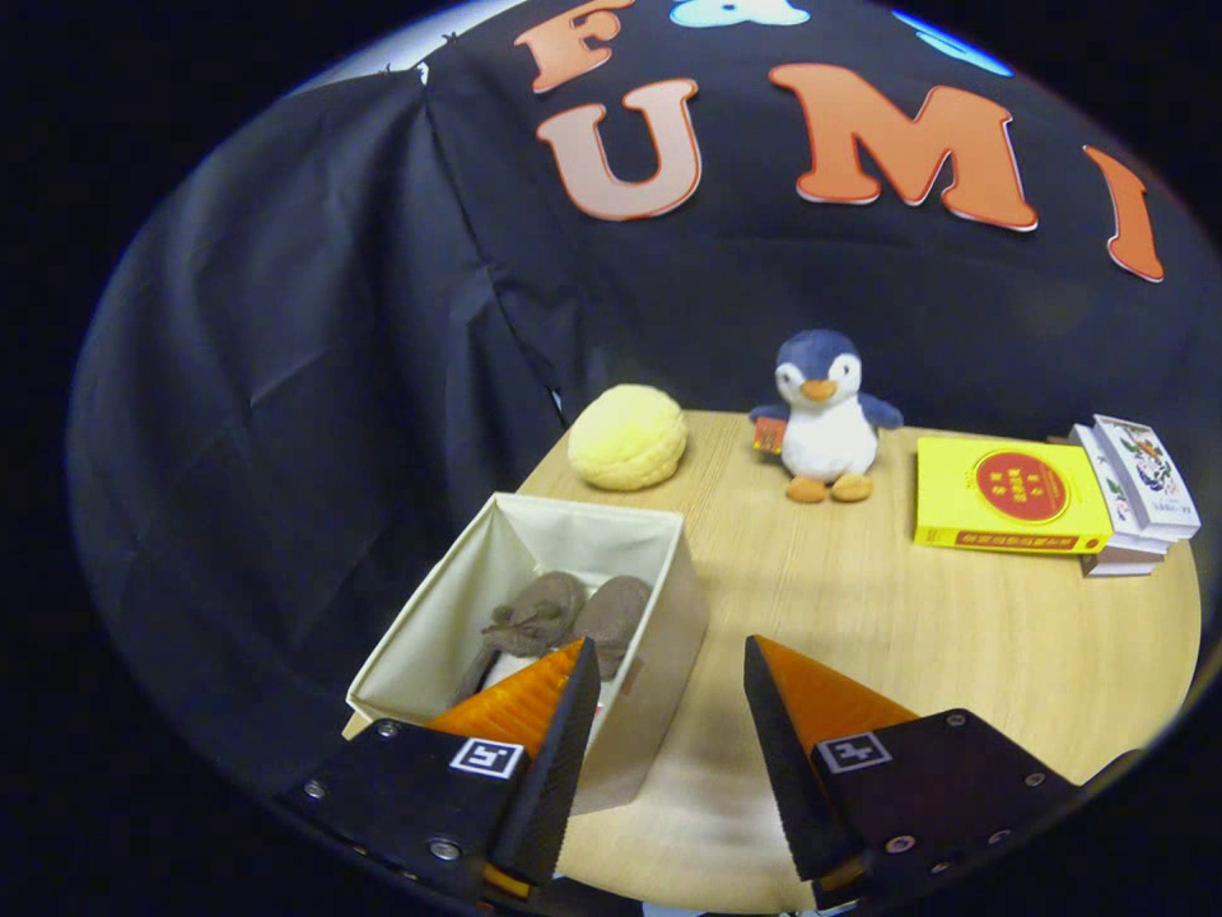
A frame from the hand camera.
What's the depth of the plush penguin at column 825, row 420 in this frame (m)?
0.467
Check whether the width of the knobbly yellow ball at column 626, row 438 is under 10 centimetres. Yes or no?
No
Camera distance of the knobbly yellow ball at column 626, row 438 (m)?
0.530
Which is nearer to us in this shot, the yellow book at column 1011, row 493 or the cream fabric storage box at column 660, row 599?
cream fabric storage box
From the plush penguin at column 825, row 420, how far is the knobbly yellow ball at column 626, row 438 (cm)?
24.8
